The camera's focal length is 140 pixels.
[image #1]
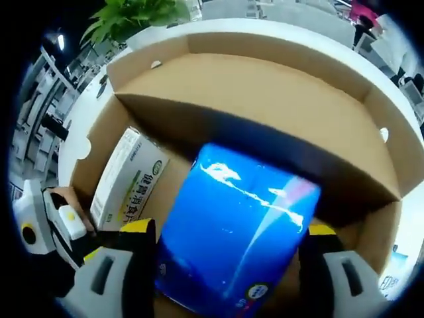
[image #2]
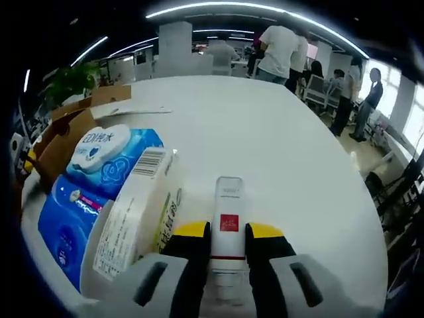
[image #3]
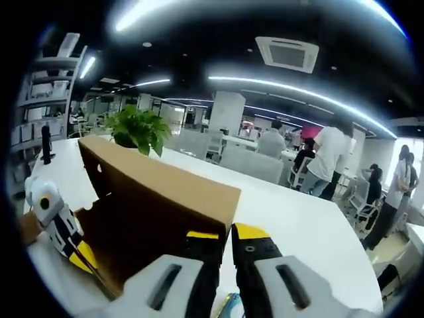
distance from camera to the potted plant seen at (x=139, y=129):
54.1cm
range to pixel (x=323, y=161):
142.0cm
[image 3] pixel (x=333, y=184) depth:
181.0cm
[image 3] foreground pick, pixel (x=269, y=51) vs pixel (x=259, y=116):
Pixel (x=269, y=51)
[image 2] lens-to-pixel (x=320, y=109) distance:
265.6cm
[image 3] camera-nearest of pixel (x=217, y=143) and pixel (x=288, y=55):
Pixel (x=288, y=55)
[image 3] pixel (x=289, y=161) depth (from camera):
288.0cm
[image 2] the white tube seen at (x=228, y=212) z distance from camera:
11.9cm
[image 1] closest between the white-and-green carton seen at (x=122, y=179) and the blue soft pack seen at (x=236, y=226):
The blue soft pack
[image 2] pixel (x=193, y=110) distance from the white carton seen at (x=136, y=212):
31.8cm
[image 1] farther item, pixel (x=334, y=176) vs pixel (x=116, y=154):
Pixel (x=116, y=154)
